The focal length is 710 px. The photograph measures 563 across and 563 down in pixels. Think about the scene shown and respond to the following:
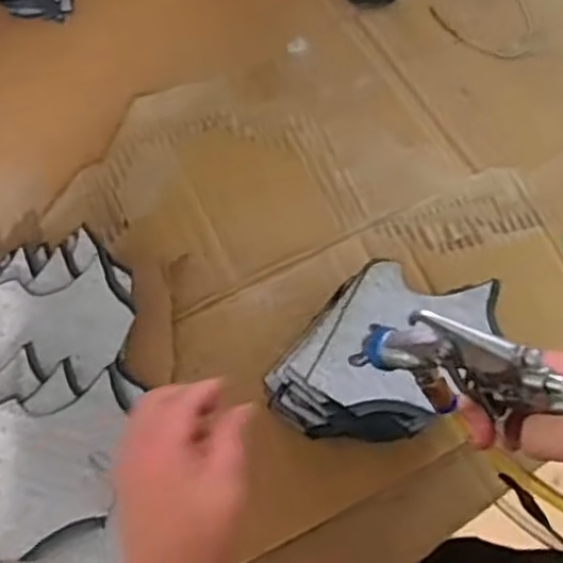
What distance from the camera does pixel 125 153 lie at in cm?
58.2

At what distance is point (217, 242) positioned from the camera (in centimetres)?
57.3

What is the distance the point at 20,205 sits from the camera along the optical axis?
0.582 m

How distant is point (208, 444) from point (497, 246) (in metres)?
0.295

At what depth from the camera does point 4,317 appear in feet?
1.759

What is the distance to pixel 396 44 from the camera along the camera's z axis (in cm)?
61.1

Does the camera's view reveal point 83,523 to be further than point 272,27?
No

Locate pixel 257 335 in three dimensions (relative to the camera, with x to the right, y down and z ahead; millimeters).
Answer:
(-20, 39, 571)

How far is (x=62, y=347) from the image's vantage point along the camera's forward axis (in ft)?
1.750

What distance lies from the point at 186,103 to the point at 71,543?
34.7 cm

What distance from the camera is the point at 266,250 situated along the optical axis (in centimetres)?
57.7

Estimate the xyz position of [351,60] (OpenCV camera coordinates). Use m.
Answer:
(0.062, -0.197, 0.608)

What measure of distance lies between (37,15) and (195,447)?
0.409m

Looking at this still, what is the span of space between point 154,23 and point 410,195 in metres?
0.268

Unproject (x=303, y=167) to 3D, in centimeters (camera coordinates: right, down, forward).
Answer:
(1.8, -9.8, 59.0)

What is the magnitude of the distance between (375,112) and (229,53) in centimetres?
13.7

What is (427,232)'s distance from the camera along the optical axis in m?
0.587

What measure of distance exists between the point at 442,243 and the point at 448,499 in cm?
19.6

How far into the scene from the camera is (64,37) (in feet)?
1.959
